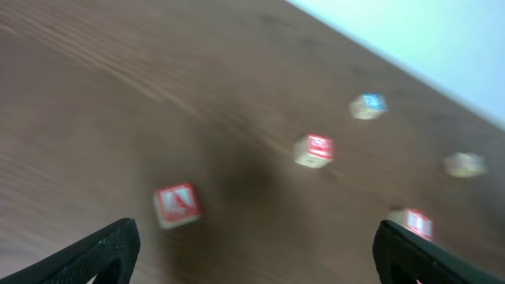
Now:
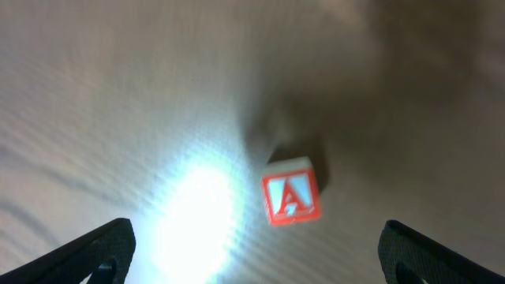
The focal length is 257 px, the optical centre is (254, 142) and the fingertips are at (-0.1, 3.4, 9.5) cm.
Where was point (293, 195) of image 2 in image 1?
[181, 201]
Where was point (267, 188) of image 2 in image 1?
[162, 197]
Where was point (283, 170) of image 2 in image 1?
[172, 188]
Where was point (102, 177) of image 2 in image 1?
out of view
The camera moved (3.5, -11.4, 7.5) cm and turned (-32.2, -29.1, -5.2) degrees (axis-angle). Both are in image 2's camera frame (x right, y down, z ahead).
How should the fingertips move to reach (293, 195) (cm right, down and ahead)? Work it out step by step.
Same point in image 1: (181, 201)
Lens distortion: small
Without the rotation = (181, 201) rotated by (32.2, 29.1, 5.2) degrees = (320, 48)
Disparity in y = 48 − 195 = -147 px
Pixels from centre = 48 − 142 = -94 px
Depth = (focal length × move down − pixels from centre × move ahead) ÷ disparity = (257 × (-11.4) − (-94) × 7.5) ÷ (-147) = (-2929.8 − (-705)) ÷ (-147) = -2224.8 ÷ (-147) = 15.1 cm
Right of the camera = (x − centre x) × depth ÷ focal length = (293 − 254) × 15.1 ÷ 257 = 2.3 cm
Down from the camera = (y − centre y) × depth ÷ focal length = (195 − 142) × 15.1 ÷ 257 = 3.1 cm
From the fingertips = (right, down, depth) − fingertips = (2.3, 3.1, 15.1) − (-0.1, 3.4, 9.5) = (2.4, -0.3, 5.6) cm
Would the fingertips close on that exact spot? no
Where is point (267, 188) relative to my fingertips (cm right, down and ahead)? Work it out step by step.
Same point in image 1: (162, 197)
Lens distortion: small
Without the rotation = (162, 197) rotated by (32.2, 29.1, 5.2) degrees = (301, 43)
Disparity in y = 43 − 188 = -145 px
Pixels from centre = 43 − 142 = -99 px
Depth = (focal length × move down − pixels from centre × move ahead) ÷ disparity = (257 × (-11.4) − (-99) × 7.5) ÷ (-145) = (-2929.8 − (-742.5)) ÷ (-145) = -2187.3 ÷ (-145) = 15.1 cm
Right of the camera = (x − centre x) × depth ÷ focal length = (267 − 254) × 15.1 ÷ 257 = 0.8 cm
Down from the camera = (y − centre y) × depth ÷ focal length = (188 − 142) × 15.1 ÷ 257 = 2.7 cm
From the fingertips = (right, down, depth) − fingertips = (0.8, 2.7, 15.1) − (-0.1, 3.4, 9.5) = (0.9, -0.7, 5.6) cm
Would the fingertips close on that exact spot? no
